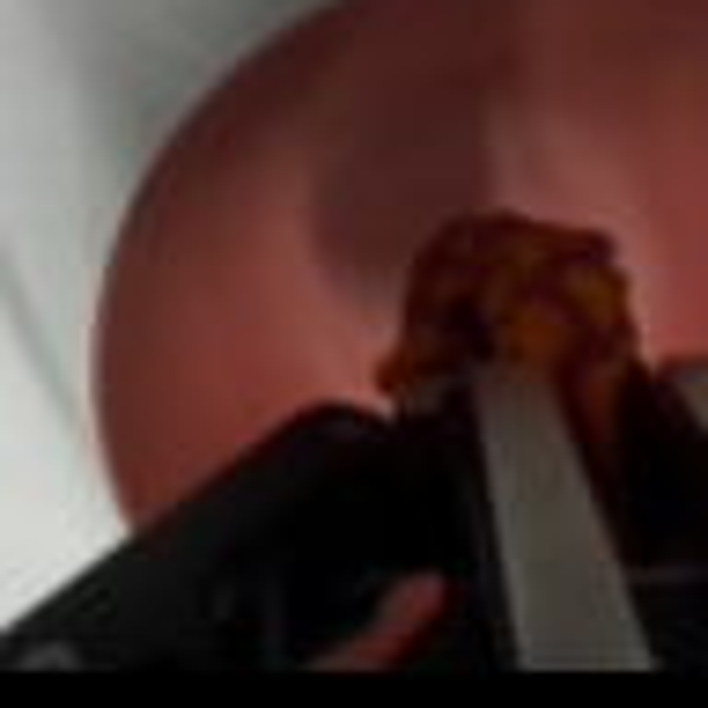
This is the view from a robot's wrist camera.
[INFO] pixel of the pink bowl: x=269, y=269
[INFO] closest between the spot at x=623, y=55 and the spot at x=593, y=424: the spot at x=593, y=424
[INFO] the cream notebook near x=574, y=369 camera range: no cream notebook in this image
[INFO] nearest pick (the spot at x=195, y=276, the spot at x=608, y=460): the spot at x=608, y=460
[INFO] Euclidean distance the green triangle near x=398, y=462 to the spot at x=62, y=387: no green triangle in view
